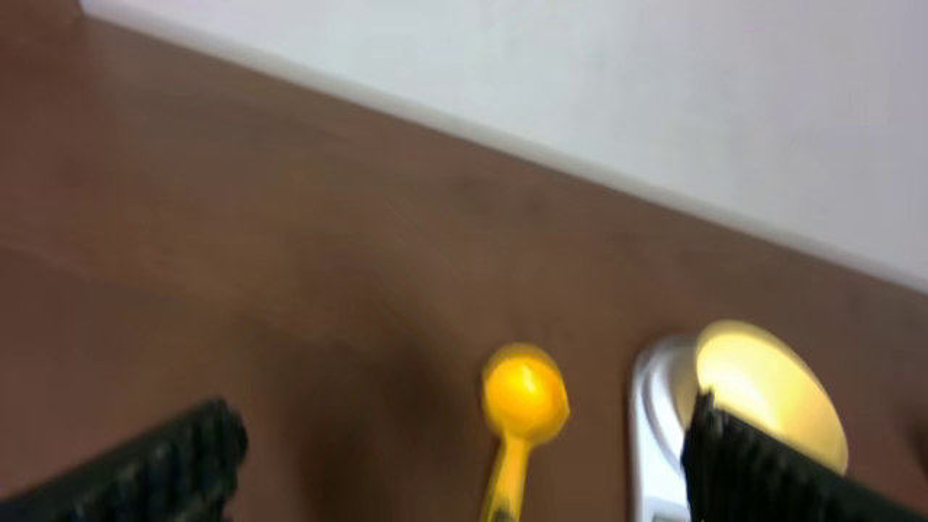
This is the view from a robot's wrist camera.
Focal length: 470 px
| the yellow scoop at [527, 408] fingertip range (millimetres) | 301 |
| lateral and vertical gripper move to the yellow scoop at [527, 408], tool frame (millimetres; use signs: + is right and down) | (49, 201) |
